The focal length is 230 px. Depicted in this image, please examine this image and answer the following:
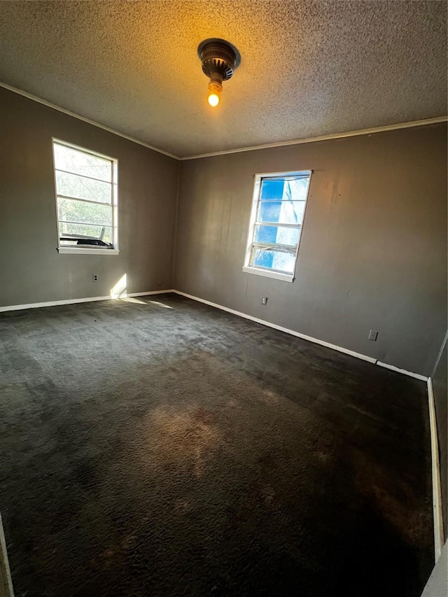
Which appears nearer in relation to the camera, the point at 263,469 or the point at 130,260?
the point at 263,469

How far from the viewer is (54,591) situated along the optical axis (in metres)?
0.80

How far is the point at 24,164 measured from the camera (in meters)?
3.00

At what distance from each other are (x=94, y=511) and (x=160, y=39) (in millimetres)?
2999

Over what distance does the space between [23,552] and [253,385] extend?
1.63 metres

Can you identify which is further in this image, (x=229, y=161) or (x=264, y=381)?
(x=229, y=161)

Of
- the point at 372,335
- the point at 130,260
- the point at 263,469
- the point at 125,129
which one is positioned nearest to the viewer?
the point at 263,469

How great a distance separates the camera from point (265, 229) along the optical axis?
379 centimetres

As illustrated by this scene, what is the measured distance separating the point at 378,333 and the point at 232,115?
315 cm

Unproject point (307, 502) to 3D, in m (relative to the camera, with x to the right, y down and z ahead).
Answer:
(0.43, 1.04, 1.20)

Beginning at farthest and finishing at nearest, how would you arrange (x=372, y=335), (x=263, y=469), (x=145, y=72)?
(x=372, y=335) > (x=145, y=72) > (x=263, y=469)

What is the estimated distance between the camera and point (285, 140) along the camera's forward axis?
3320 millimetres

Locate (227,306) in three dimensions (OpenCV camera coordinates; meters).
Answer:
(0.07, 0.16, 4.35)

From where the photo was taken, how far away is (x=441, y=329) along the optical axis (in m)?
2.46

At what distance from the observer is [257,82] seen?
2115 millimetres

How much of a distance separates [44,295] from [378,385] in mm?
4485

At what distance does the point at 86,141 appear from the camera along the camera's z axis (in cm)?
344

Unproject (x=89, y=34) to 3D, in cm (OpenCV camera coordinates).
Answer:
(-103, -203, 180)

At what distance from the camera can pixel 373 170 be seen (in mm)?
2758

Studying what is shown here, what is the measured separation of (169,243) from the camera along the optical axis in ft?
16.3

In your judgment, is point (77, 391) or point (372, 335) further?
point (372, 335)

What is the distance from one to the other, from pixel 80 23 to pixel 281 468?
3313 millimetres

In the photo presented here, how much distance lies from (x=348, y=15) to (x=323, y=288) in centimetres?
249
